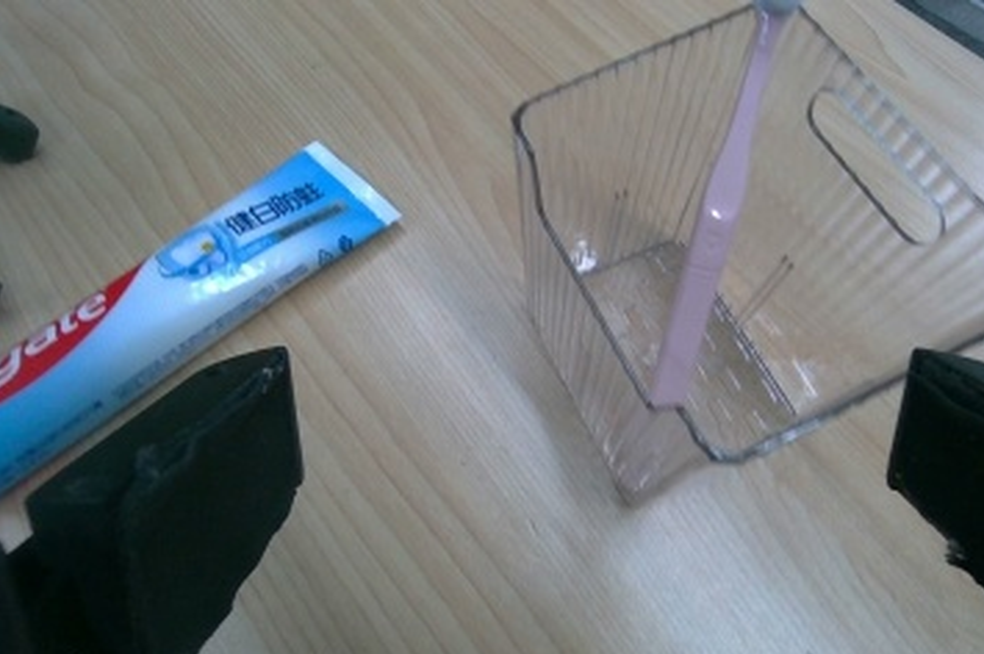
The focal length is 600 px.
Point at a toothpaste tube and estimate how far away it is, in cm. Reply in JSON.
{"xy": [84, 367], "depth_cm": 21.0}
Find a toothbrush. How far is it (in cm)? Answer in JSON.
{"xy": [722, 203], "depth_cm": 18.4}
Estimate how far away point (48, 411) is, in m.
0.206
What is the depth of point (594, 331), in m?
0.158
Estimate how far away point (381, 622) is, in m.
0.206
